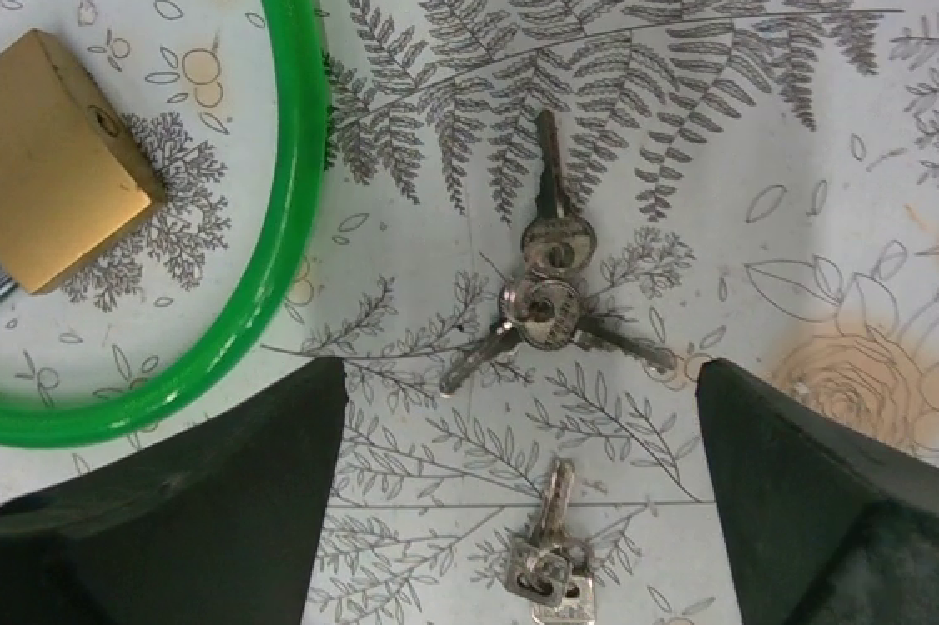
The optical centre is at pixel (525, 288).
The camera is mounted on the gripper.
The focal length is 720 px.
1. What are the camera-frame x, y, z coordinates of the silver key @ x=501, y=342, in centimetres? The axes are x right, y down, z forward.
(-0.7, 1.5, 19.5)
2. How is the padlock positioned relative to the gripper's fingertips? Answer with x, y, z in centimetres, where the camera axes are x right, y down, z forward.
(-12.9, -5.4, 3.8)
